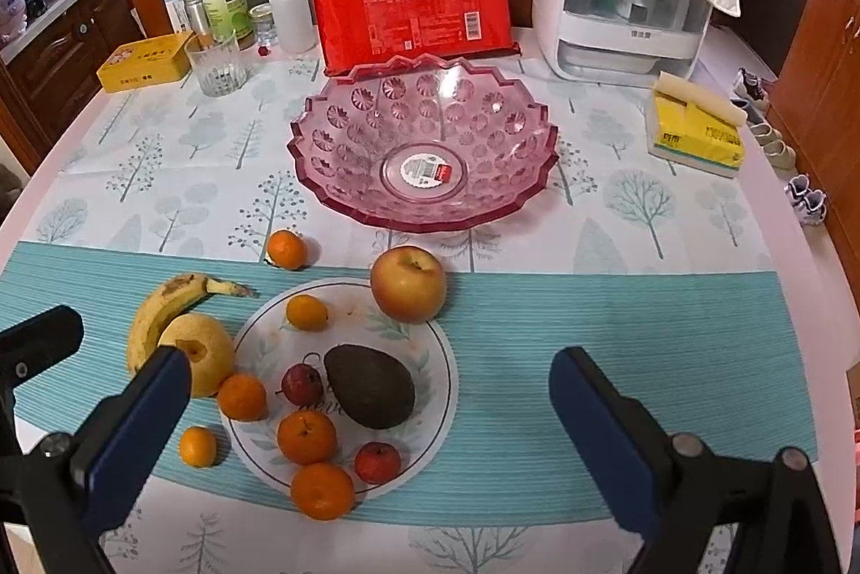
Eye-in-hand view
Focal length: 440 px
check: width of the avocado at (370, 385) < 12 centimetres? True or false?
true
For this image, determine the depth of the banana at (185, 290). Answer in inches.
I'd say 15.7 inches.
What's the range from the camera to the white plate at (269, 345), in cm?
I'd estimate 38.5 centimetres.
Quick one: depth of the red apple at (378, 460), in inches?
11.4 inches, roughly.
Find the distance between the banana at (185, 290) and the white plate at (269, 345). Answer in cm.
Best guess: 10.0 centimetres.
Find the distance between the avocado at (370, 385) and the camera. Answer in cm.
Looks like 30.5 centimetres.
